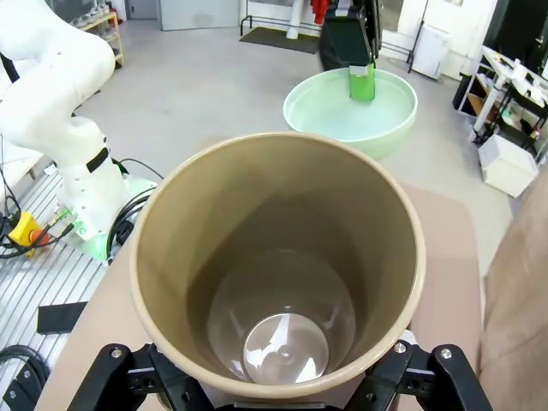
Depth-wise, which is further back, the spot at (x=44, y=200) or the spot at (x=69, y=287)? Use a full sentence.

From the camera's viewpoint, the farther of the spot at (x=44, y=200) and the spot at (x=69, y=287) is the spot at (x=44, y=200).

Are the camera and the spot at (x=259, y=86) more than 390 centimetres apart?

No.

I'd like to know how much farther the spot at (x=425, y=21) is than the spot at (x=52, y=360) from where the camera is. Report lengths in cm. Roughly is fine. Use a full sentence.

Relative to the spot at (x=52, y=360), the spot at (x=425, y=21) is further back by 232 centimetres.

